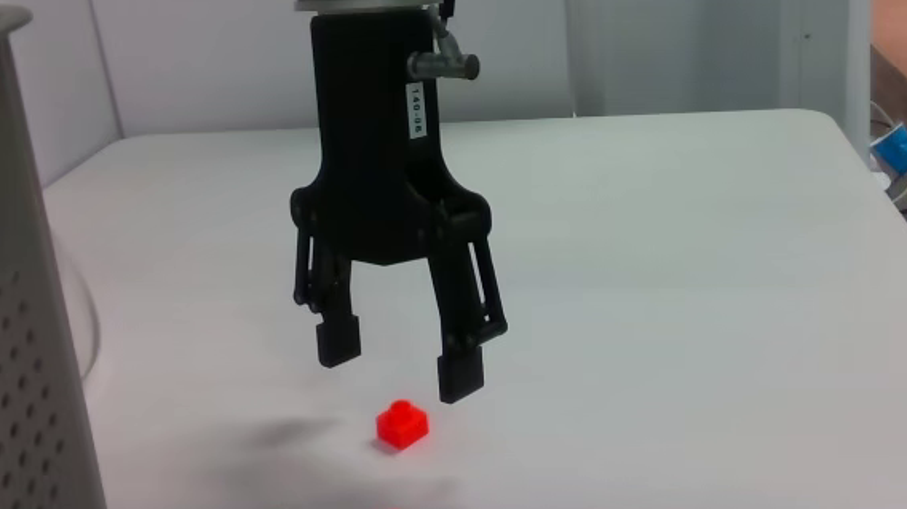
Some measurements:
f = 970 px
> Do you know how wide the small red block located at (404,423) is, in mm? A rough figure will do.
Approximately 19 mm.
> For the grey-green storage bin located at (31,447) and the small red block located at (404,423), which is farther from the camera?
The small red block.
